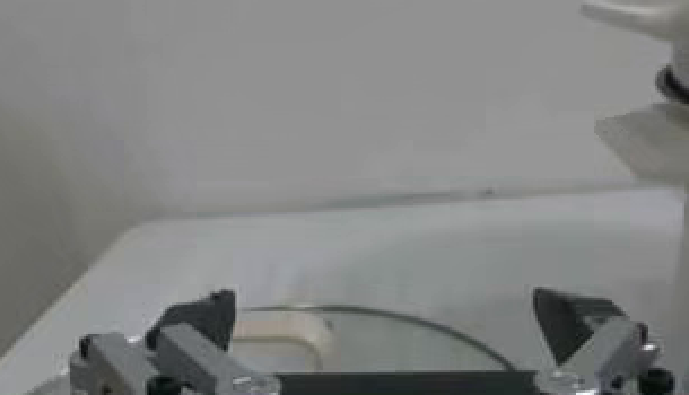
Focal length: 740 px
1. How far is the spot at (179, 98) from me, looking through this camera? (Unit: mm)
666 mm
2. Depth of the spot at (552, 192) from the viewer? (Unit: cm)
66.2 cm
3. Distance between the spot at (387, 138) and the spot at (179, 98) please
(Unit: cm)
19.1 cm
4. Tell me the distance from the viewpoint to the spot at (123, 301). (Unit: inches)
20.9 in
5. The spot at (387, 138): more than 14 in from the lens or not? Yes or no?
Yes
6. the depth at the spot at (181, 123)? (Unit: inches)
26.5 in
